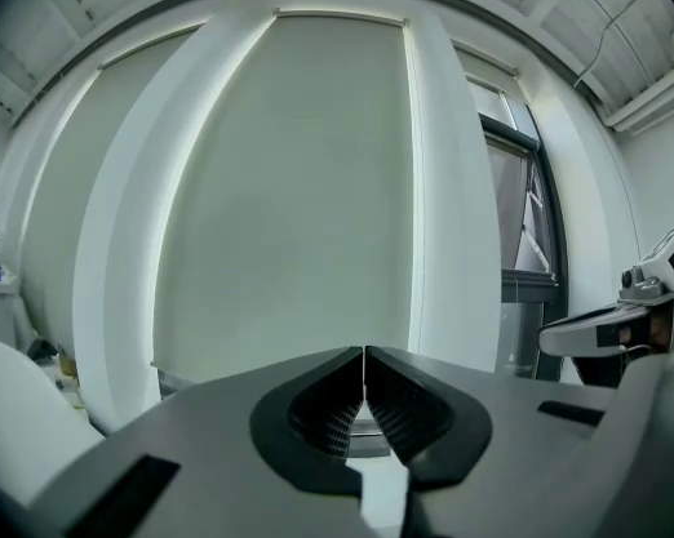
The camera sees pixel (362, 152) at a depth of 55.8 cm.
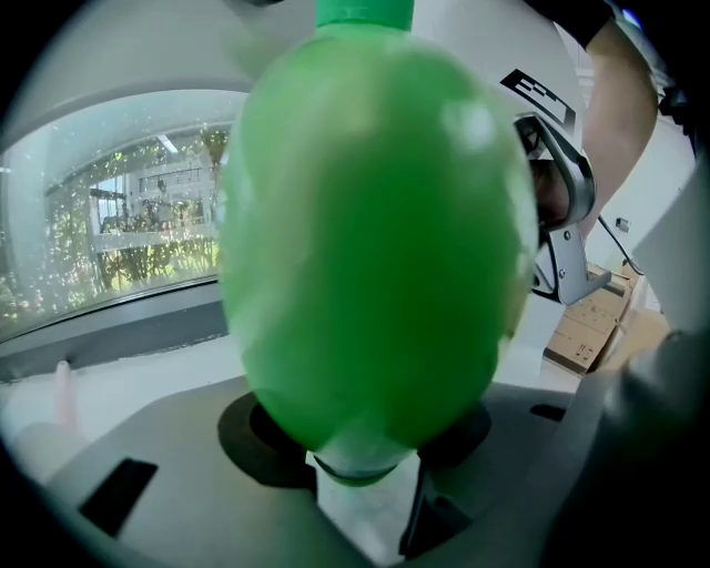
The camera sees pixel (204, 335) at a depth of 16.5 cm.
